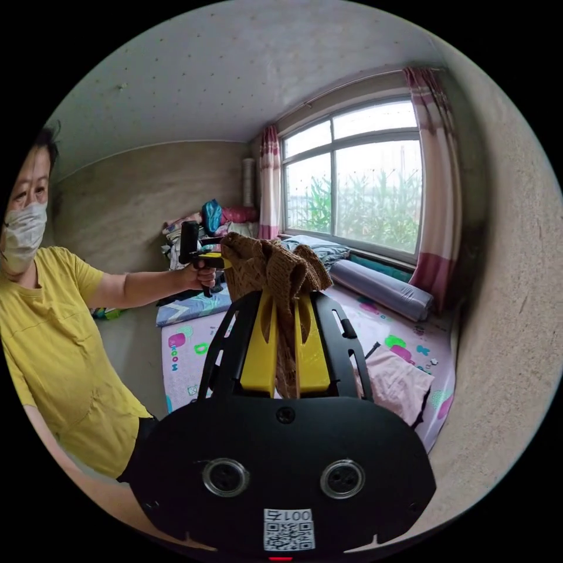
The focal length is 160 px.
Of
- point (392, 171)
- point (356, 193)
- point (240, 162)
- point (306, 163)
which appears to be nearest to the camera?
point (392, 171)

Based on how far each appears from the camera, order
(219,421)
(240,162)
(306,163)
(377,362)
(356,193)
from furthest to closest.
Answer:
(240,162), (306,163), (356,193), (377,362), (219,421)

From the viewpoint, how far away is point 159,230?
104.63 inches

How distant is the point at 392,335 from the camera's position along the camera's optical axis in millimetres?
956

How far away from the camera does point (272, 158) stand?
2.400 meters

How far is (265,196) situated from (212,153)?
1693 millimetres

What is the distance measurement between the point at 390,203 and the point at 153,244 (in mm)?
4048

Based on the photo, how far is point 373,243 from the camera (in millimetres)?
1842

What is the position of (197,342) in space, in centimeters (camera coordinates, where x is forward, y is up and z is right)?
(95.7, -35.8, -55.6)

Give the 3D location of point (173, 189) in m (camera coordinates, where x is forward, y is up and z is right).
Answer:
(2.542, 1.962, -2.199)

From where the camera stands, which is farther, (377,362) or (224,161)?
(224,161)

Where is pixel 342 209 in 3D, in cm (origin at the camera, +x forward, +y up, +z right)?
(208.2, 108.2, 83.3)

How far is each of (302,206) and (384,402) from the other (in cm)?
298.2

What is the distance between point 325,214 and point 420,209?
4.563 feet

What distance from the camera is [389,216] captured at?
1605 mm

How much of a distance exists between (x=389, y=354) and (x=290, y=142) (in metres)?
3.451

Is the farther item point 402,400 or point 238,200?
point 238,200

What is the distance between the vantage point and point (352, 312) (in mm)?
1228

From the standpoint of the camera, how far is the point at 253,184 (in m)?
3.208

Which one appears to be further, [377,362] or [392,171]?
[392,171]

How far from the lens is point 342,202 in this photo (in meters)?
2.050

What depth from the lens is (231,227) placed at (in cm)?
295.8

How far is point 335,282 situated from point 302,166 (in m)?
2.206
